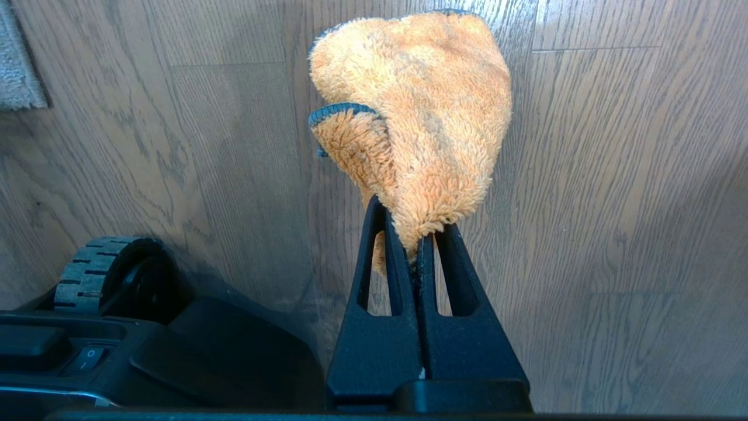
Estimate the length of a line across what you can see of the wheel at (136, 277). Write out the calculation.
Actual span ~ 13.2 cm
Opposite edges: (63, 270), (177, 282)
Apparent span = sqrt((177 - 63)**2 + (282 - 270)**2) = 115 px
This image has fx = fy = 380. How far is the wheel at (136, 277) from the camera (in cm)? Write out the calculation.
Distance = focal length * actual span / apparent span = 380 * 13.2 / 115 = 43.6 cm
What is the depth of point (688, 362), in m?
0.558
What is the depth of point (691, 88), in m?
0.375
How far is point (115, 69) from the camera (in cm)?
39.6
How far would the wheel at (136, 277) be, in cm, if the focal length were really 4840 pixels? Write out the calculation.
Distance = focal length * actual span / apparent span = 4840 * 13.2 / 115 = 555.5 cm
